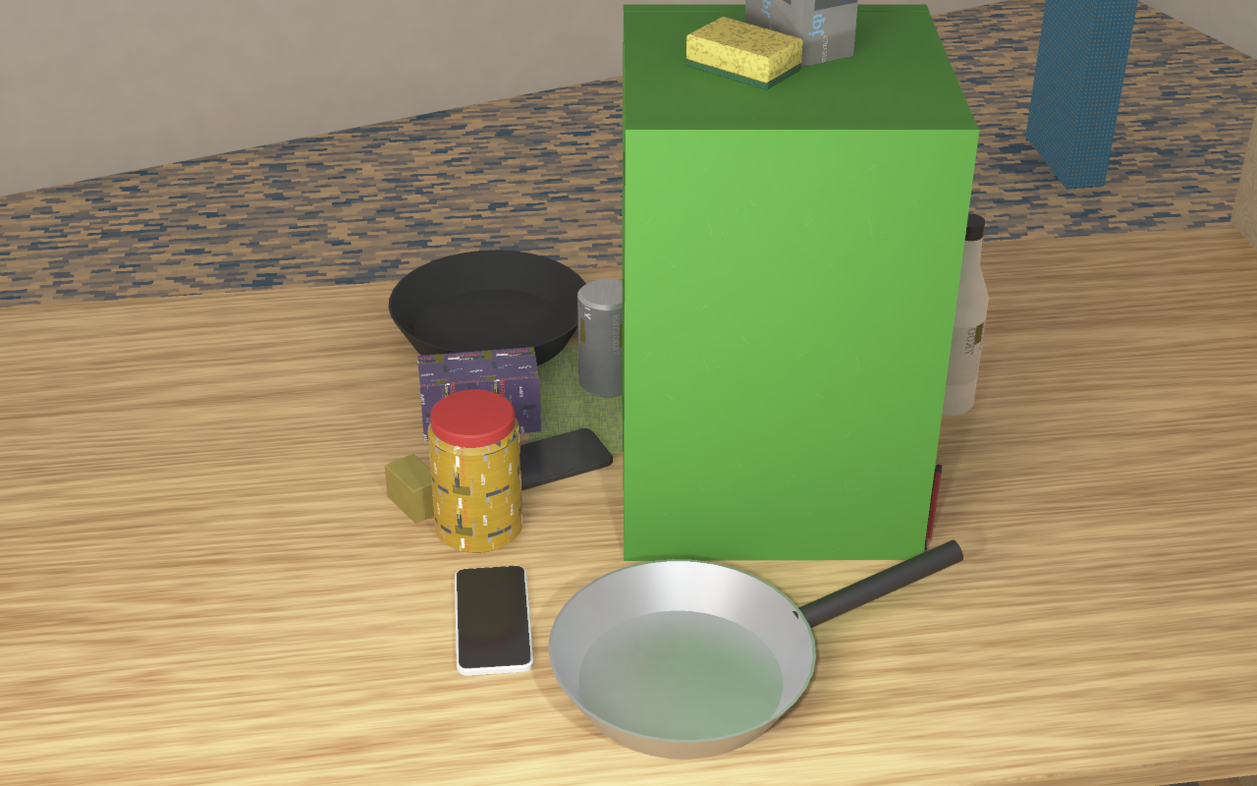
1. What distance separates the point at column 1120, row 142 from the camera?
4.07 m.
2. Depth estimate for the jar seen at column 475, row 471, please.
1.63 m.
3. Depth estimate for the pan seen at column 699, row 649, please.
1.58 m.
